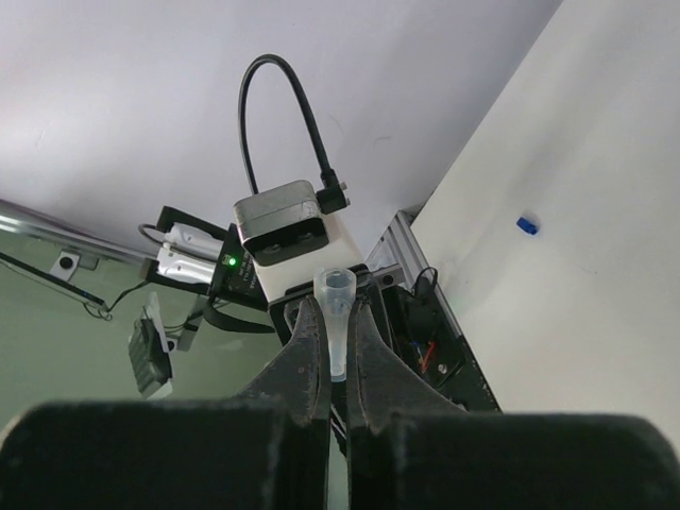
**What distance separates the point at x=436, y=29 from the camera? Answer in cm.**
77.2cm.

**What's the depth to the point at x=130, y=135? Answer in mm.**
805mm.

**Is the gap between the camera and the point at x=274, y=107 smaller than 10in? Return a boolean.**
False

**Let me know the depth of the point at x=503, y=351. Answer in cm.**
59.5cm.

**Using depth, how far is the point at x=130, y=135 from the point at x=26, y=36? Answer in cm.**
19.7cm.

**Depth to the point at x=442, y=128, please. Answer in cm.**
88.0cm.

